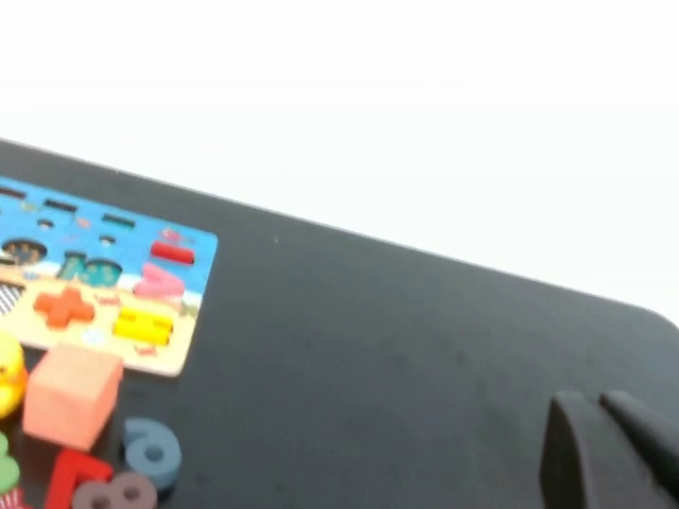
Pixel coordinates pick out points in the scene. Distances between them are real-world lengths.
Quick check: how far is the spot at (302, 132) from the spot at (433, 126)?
~4.4 inches

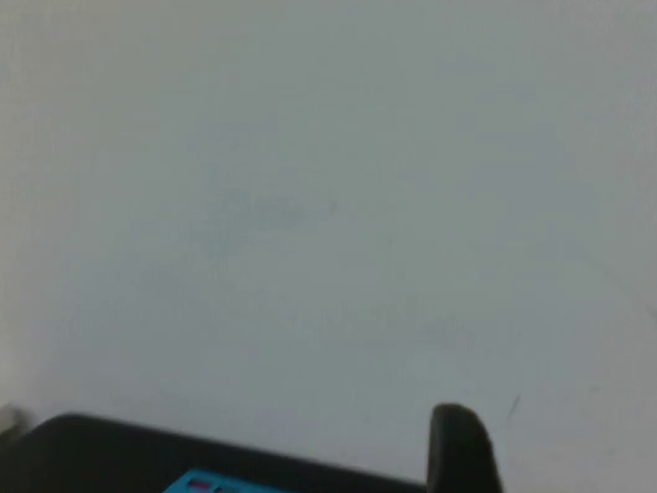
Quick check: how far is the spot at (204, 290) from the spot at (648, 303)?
~14.4 inches

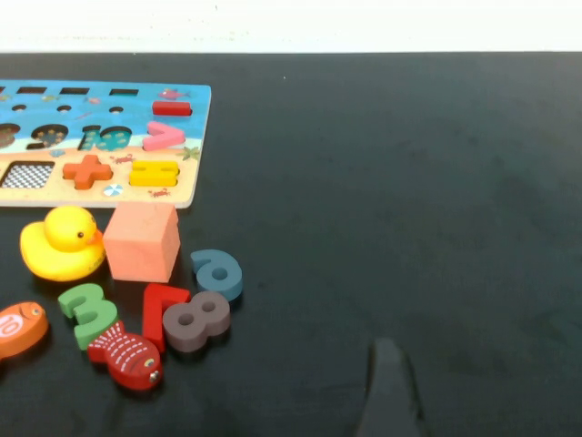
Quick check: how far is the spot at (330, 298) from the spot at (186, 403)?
~3.8 inches

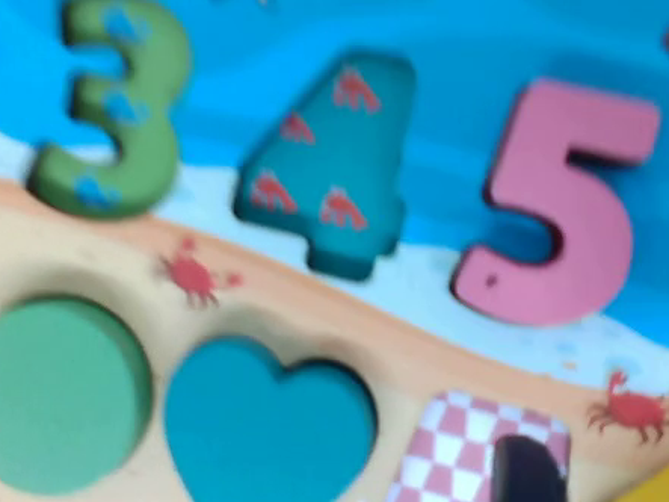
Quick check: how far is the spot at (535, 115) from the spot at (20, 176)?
~2.4 inches

